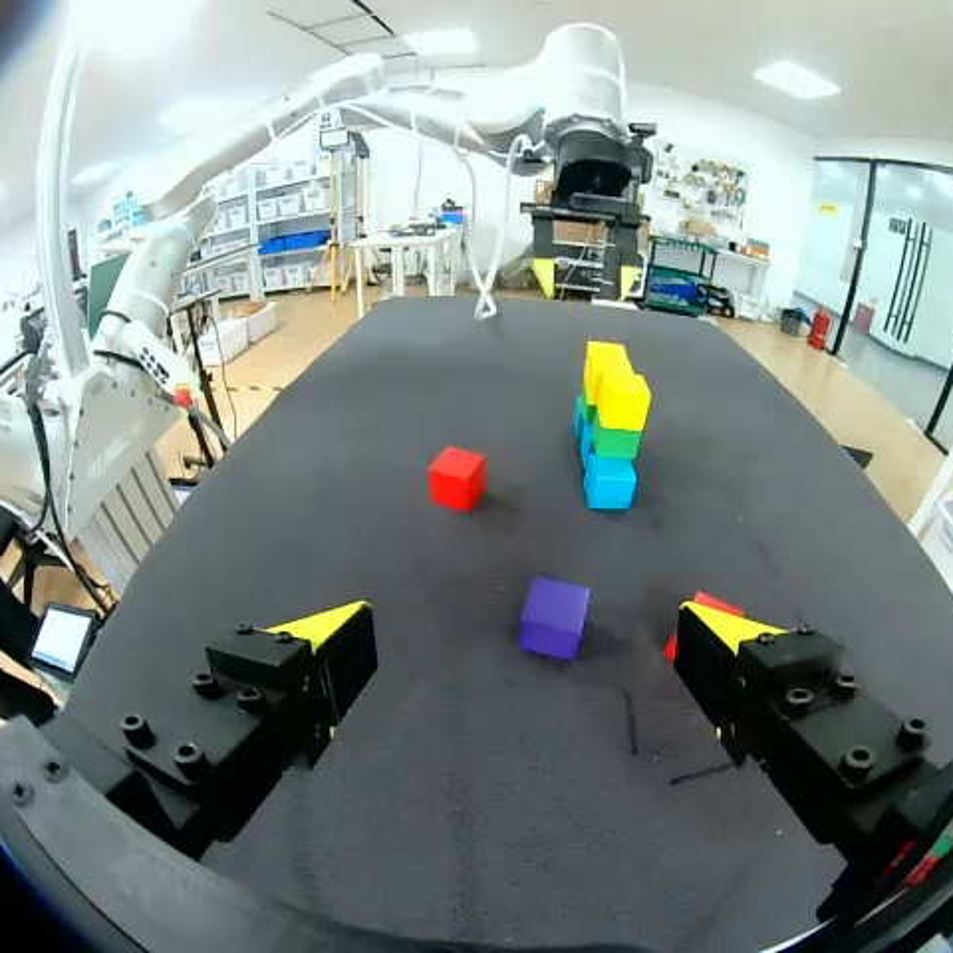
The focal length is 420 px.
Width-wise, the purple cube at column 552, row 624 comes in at 3 centimeters.
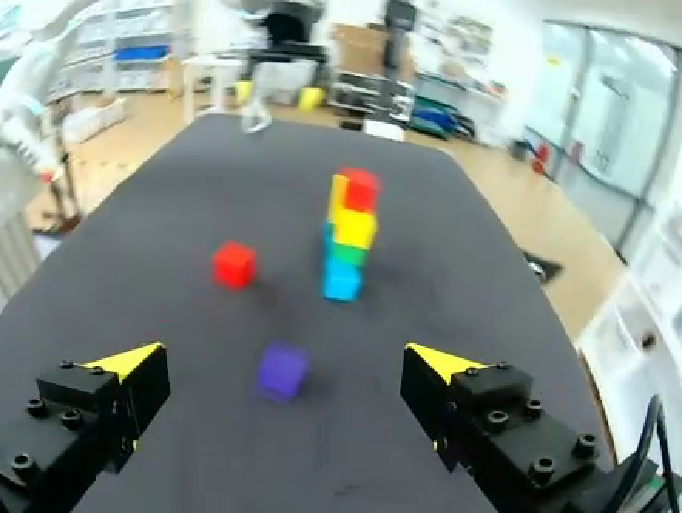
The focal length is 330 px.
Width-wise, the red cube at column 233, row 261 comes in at 4 centimeters.
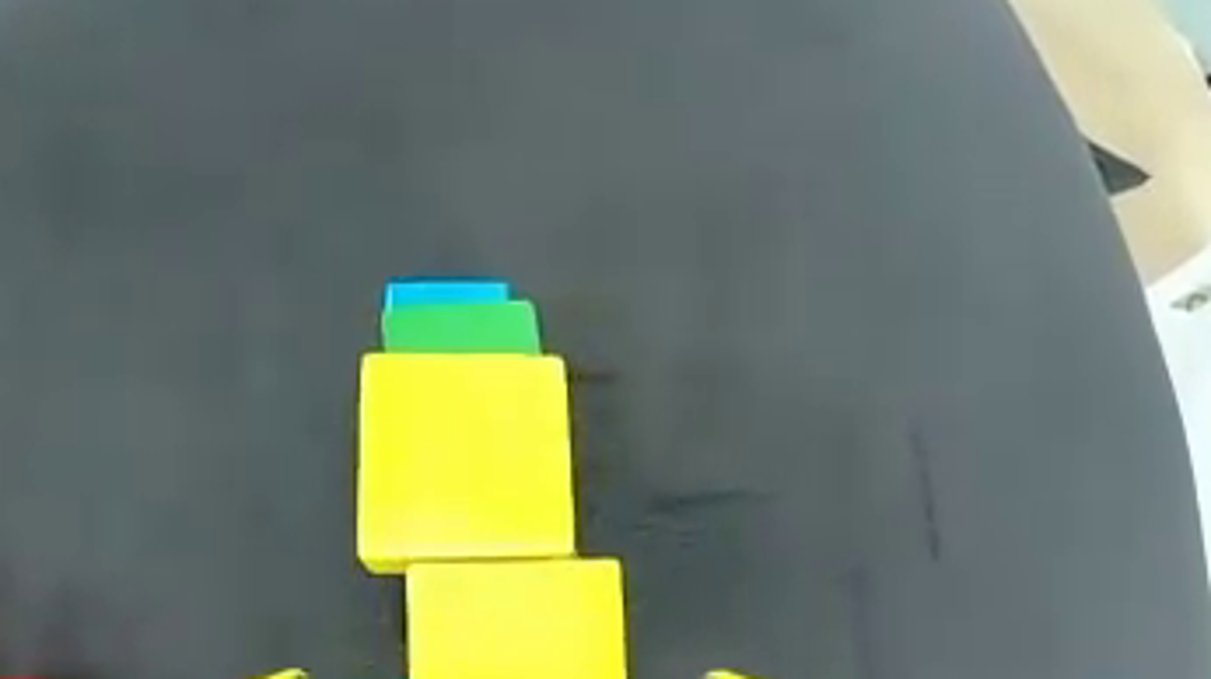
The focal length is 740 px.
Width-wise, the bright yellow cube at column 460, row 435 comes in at 3 centimeters.
